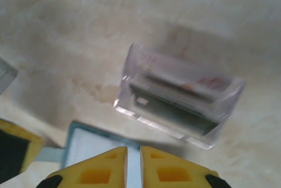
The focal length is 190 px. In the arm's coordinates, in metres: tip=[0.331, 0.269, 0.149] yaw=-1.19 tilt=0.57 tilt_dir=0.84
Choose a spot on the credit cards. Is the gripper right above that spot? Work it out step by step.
Credit cards: at (185, 88)
Spot straight below the gripper: (164, 120)
Error right in the image: about 0.025 m
Error up in the image: about 0.038 m
Image right, in the arm's axes = (cos(yaw), sin(yaw)) = (cos(-1.19), sin(-1.19)) = (0.372, -0.928)
Image up, in the arm's axes = (-sin(yaw), cos(yaw)) = (0.928, 0.372)
Move = error right * image right + error up * image up = 0.025 * (0.372, -0.928) + 0.038 * (0.928, 0.372) = (0.045, -0.009) m
Goal = tip + move = (0.331, 0.269) + (0.045, -0.009) = (0.376, 0.260) m
Distance to move = sqrt(0.045^2 + (-0.009)^2) = 0.046 m
Lined up (within 0.02 m)? 0.046 >= 0.02, so no
